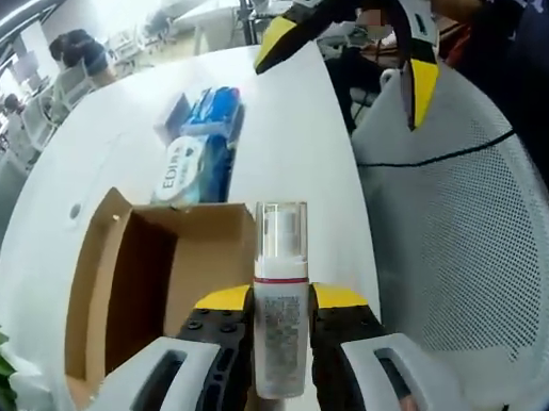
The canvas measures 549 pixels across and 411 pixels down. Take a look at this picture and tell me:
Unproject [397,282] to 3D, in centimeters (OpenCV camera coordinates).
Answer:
(16.0, 10.4, 25.4)

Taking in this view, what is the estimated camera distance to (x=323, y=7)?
0.389ft

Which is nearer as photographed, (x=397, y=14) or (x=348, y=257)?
(x=397, y=14)

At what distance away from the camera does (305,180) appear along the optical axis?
0.348 meters

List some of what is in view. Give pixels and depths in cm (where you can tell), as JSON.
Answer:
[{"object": "white table", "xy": [297, 154], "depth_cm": 37.6}, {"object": "white pump bottle", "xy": [279, 309], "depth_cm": 10.4}, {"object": "mesh chair", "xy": [457, 250]}, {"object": "open cardboard shoe box", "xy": [132, 282], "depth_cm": 22.6}]

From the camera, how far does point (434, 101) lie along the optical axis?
0.204 meters

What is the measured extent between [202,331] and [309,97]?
49.6 cm

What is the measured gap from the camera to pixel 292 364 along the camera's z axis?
0.098 meters

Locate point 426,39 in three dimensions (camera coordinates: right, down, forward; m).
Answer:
(0.115, -0.121, 0.104)

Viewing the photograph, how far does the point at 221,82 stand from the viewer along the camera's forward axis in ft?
1.778

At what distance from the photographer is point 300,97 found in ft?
1.524

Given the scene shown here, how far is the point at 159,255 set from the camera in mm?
284

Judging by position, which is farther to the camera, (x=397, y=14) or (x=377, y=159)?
(x=377, y=159)

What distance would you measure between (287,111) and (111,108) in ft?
2.113

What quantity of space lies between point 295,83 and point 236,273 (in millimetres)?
454

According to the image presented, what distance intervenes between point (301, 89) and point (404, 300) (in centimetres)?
47.5

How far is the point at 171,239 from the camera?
12.13 inches

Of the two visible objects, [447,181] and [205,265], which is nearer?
[447,181]
